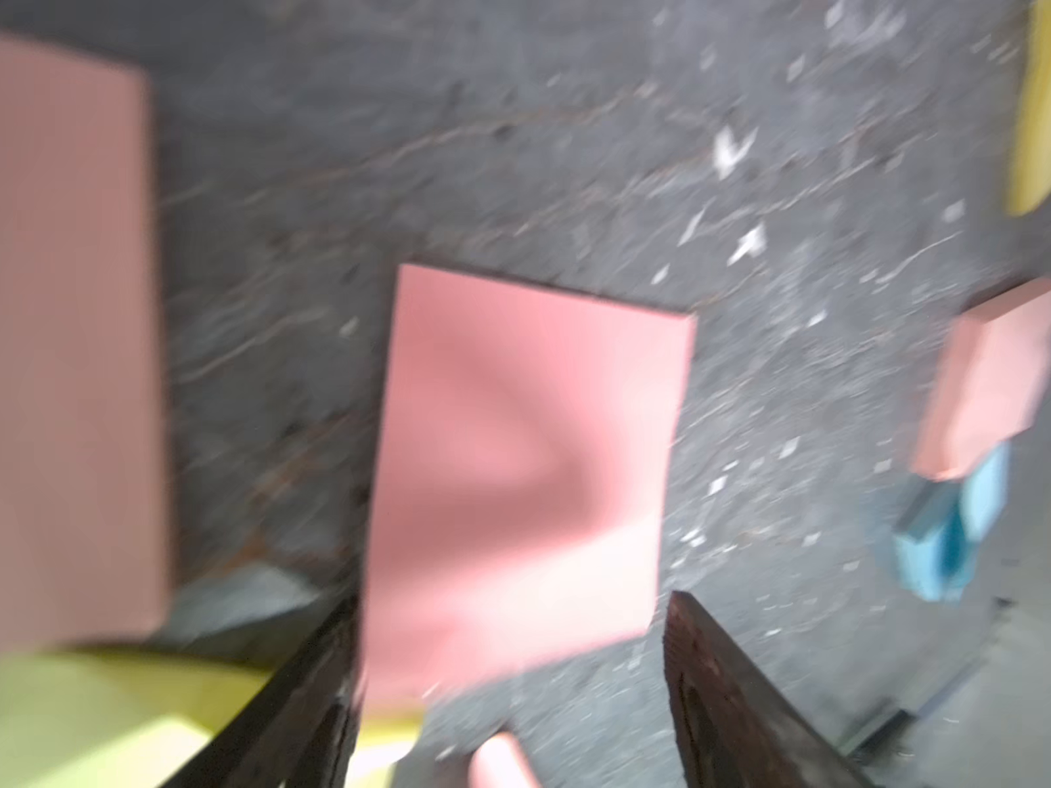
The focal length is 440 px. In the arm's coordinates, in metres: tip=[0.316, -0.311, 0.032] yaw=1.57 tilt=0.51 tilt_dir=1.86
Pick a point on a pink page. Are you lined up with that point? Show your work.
Pink page: at (521, 464)
Spot straight below the gripper: (494, 590)
Gap right in the picture ≈ 0.008 m
Gap up in the picture ≈ 0.029 m
Picture right, in the arm's axes = (cos(yaw), sin(yaw)) = (cos(1.57), sin(1.57)) = (0.001, 1.000)
Picture up, in the arm's axes = (-sin(yaw), cos(yaw)) = (-1.000, 0.001)
Move = gap right × picture right + gap up × picture up = 0.008 × (0.001, 1.000) + 0.029 × (-1.000, 0.001) = (-0.029, 0.008) m
New position = tip + move = (0.316, -0.311) + (-0.029, 0.008) = (0.287, -0.303) m
Distance to move = √((-0.029)² + 0.008²) = 0.030 m
Lined up (within 0.02 m)? 0.030 ≥ 0.02, so no
